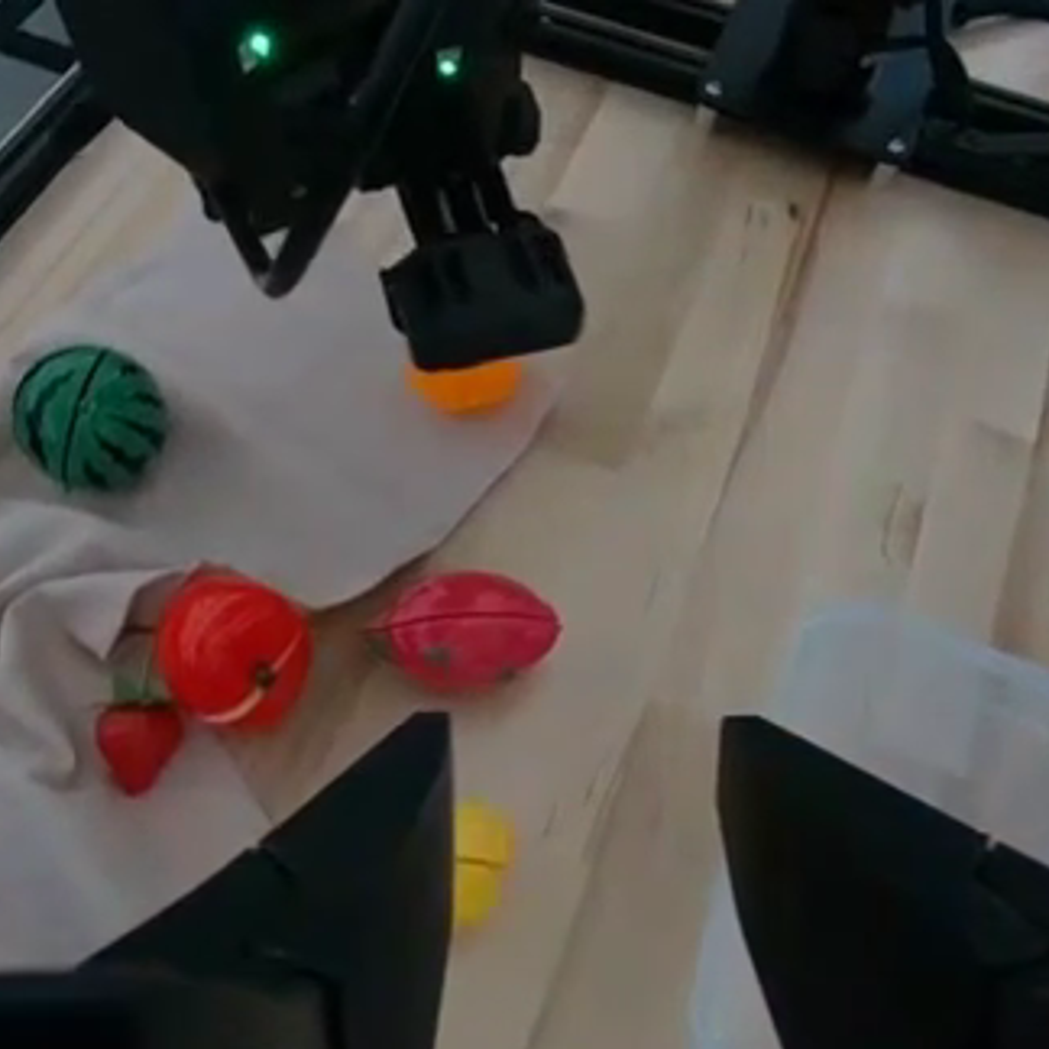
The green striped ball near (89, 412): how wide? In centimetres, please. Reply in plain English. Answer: In reality, the green striped ball near (89, 412) is 6.0cm wide.
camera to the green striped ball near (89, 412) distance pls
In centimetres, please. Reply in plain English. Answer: The green striped ball near (89, 412) lies at roughly 42.8cm from the camera.
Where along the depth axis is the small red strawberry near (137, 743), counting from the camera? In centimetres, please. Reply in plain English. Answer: From the viewpoint of this photo, the small red strawberry near (137, 743) is 39.4cm away.
